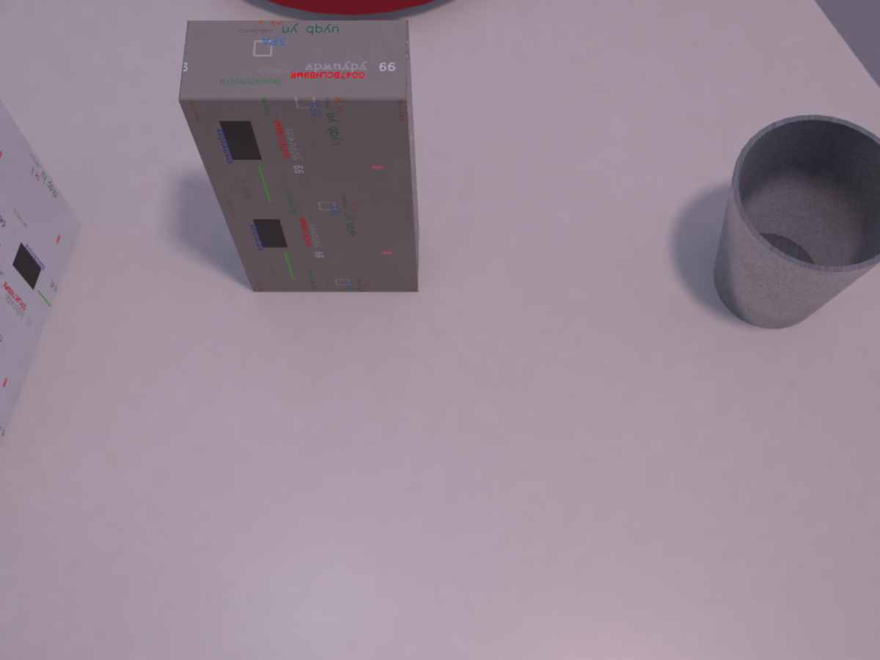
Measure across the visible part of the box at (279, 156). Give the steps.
Actual size ≈ 9.5 cm
Edges: (200, 156), (414, 156)
Size in the image = 414 − 200 = 214 px
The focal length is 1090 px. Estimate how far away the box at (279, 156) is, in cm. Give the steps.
Distance from the camera = focal length × actual size / size in the image = 1090 × 9.5 / 214 = 48.4 cm
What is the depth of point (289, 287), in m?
0.613
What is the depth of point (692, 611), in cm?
55.0
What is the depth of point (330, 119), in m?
0.460
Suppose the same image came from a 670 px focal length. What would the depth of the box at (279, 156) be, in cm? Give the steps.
Distance from the camera = focal length × actual size / size in the image = 670 × 9.5 / 214 = 29.7 cm
